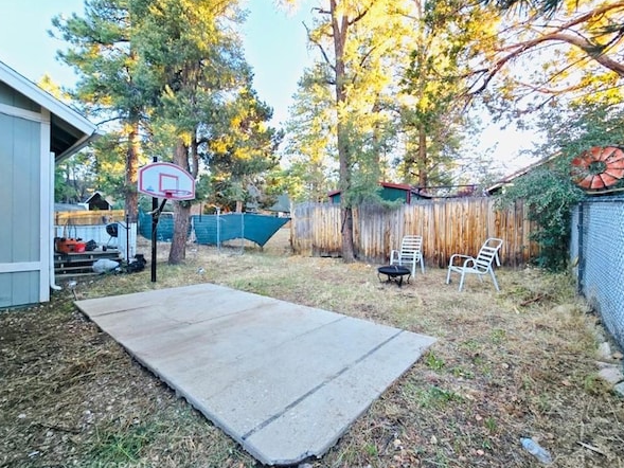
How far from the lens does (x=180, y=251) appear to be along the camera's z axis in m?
7.43

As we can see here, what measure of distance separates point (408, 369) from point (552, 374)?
3.52 ft

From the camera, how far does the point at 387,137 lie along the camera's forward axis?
294 inches

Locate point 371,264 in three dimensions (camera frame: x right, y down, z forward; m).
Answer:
(1.59, 0.81, 7.79)

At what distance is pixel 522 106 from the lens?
23.1ft

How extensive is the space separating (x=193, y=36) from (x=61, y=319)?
578 cm

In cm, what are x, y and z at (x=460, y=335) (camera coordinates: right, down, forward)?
(152, 104, 297)

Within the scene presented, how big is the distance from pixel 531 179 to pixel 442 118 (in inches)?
105

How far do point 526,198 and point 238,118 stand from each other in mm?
6395

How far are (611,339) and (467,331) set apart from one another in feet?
3.76

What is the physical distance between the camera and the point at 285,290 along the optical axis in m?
4.89

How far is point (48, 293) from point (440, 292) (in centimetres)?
571

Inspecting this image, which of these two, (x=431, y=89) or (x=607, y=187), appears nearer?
(x=607, y=187)

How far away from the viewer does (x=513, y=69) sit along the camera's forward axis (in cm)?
661

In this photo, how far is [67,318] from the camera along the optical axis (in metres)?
3.45

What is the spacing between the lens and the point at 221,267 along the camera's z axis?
7.17 m

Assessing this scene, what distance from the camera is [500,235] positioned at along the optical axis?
20.5 ft

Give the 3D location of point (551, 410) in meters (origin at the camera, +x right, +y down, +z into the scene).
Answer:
(1.48, 1.09, 1.79)

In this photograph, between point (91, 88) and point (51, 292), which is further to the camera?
point (91, 88)

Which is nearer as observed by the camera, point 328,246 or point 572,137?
point 572,137

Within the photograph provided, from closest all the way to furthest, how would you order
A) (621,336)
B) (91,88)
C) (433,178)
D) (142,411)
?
(142,411), (621,336), (91,88), (433,178)

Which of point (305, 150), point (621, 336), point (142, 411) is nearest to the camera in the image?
point (142, 411)

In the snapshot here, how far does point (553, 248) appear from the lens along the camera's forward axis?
214 inches
